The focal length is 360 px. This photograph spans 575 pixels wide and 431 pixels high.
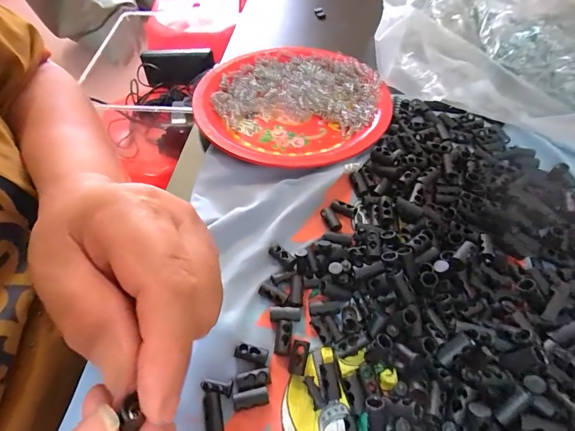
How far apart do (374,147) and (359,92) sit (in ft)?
0.259

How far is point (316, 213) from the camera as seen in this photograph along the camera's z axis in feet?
0.825

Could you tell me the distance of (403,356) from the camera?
188 mm

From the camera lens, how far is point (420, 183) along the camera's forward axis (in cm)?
25.4

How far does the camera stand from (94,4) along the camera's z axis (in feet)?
5.629

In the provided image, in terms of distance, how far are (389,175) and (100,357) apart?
218mm

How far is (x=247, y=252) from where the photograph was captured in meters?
0.232

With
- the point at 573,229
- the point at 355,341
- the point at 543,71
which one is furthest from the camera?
the point at 543,71

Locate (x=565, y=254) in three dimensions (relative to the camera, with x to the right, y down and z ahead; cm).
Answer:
(17.2, 2.4, 23.0)

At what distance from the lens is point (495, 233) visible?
232 mm

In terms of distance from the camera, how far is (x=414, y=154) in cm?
27.3

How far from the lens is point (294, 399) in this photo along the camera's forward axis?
188 mm

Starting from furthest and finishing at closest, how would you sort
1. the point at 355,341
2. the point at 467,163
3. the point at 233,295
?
1. the point at 467,163
2. the point at 233,295
3. the point at 355,341

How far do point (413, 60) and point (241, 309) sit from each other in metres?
0.287

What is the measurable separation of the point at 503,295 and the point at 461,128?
0.149 m

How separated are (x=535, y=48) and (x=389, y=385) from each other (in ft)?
1.132

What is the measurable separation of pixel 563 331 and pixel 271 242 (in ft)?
0.551

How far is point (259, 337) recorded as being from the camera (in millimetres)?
208

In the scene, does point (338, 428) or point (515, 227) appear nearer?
point (338, 428)

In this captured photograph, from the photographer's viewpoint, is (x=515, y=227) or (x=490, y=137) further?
(x=490, y=137)

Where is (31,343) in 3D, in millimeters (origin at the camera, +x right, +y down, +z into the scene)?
(-135, 68, 183)

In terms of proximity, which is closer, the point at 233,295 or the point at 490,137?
the point at 233,295

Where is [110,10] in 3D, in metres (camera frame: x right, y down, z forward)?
(-0.885, -1.024, 1.749)
